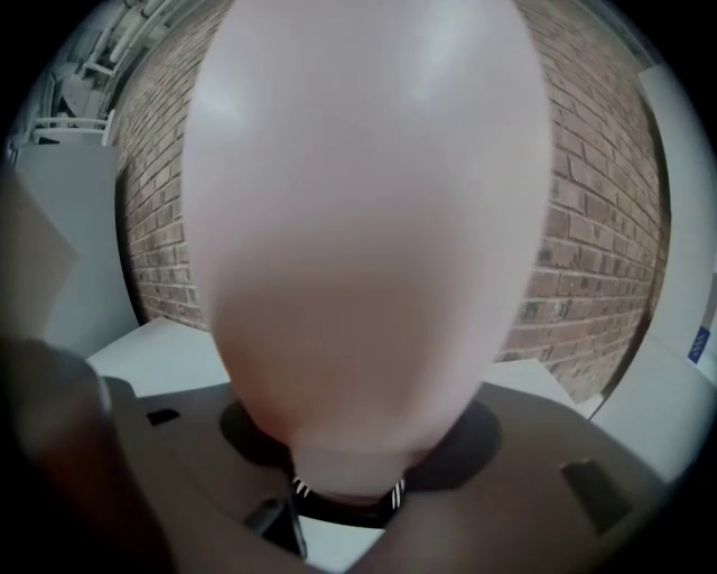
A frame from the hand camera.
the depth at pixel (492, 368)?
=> 0.266 meters
